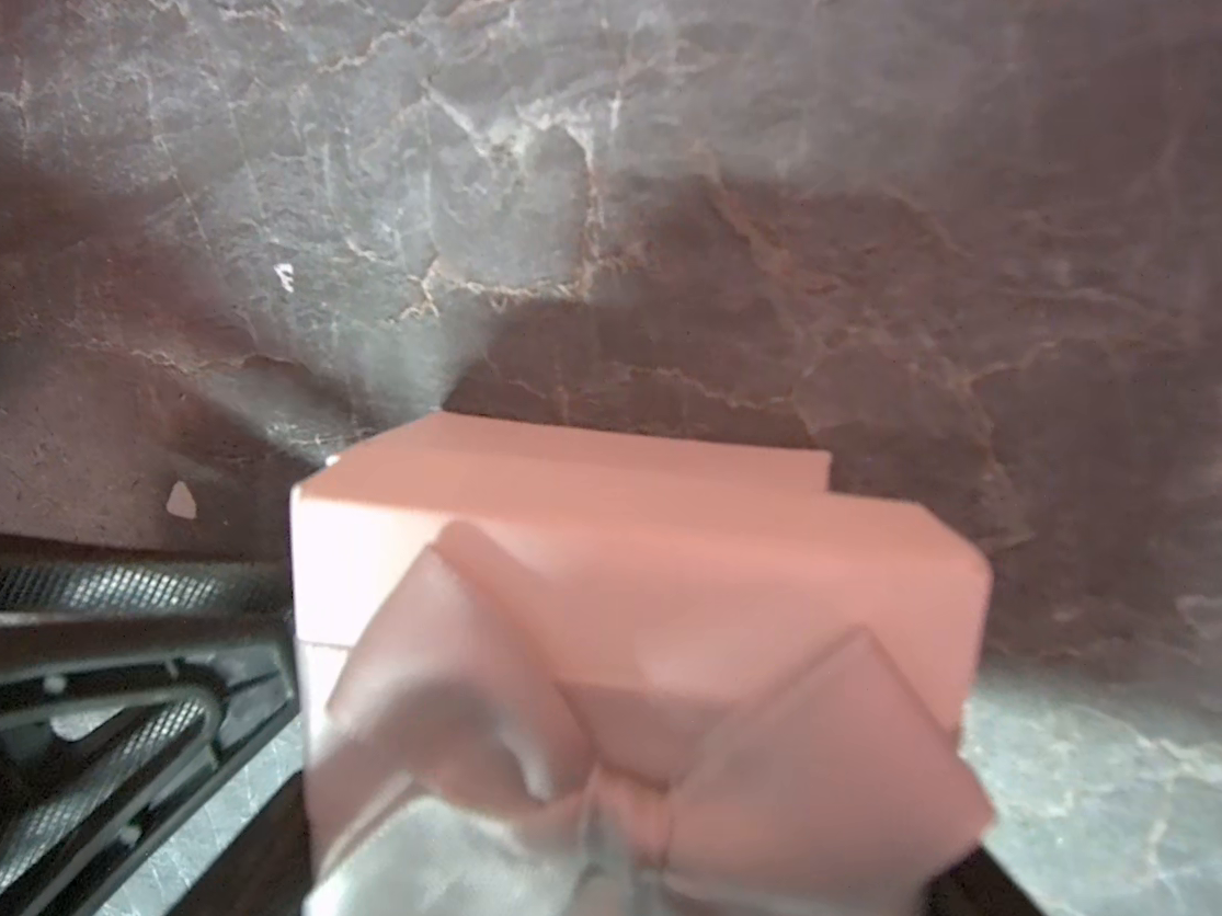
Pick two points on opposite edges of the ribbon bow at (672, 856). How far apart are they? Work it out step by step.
Physical size ~ 5.4 cm
Endpoints: (383, 799), (915, 904)
Size in pixels = sqrt((915 - 383)**2 + (904 - 799)**2) = 542 px
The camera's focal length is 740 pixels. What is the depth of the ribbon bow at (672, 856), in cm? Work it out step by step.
Depth = focal length * physical size / size in pixels = 740 * 5.4 / 542 = 7.4 cm
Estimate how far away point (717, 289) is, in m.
0.121
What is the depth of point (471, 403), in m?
0.140
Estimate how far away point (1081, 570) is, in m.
0.111
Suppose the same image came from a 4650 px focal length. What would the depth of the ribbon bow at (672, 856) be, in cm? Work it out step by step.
Depth = focal length * physical size / size in pixels = 4650 * 5.4 / 542 = 46.3 cm
